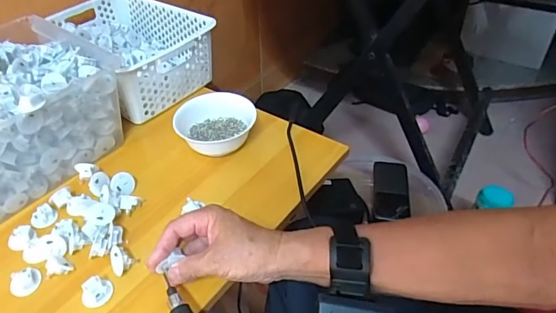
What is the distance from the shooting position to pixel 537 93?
137.0cm

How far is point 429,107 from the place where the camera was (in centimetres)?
136.4

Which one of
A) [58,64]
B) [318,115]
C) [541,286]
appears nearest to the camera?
[541,286]

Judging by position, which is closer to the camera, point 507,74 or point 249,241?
point 249,241

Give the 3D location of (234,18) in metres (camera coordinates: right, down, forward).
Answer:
(-0.127, -0.390, 1.194)

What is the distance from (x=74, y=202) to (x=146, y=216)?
97 mm

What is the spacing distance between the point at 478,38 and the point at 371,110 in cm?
37.5

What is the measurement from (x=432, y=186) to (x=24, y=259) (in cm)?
63.7

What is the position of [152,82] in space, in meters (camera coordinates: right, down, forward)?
(-0.193, -0.113, 0.630)

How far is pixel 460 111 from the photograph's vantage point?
53.44 inches

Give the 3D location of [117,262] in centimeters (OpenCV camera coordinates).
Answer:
(-17.8, 11.6, 46.7)

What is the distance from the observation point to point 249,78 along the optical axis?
1.33m

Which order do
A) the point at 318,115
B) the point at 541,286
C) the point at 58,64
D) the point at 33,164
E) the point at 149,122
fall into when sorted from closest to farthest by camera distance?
1. the point at 541,286
2. the point at 33,164
3. the point at 58,64
4. the point at 149,122
5. the point at 318,115

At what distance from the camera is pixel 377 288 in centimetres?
42.9

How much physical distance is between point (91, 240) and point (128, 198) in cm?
6.4

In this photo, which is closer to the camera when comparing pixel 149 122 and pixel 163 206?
pixel 163 206

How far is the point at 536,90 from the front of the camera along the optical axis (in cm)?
137.1

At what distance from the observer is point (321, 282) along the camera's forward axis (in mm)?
442

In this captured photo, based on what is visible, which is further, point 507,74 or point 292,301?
point 507,74

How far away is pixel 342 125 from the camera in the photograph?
1.31m

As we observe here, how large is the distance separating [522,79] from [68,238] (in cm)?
133.8

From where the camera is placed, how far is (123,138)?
64.2cm

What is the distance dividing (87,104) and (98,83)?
0.04 m
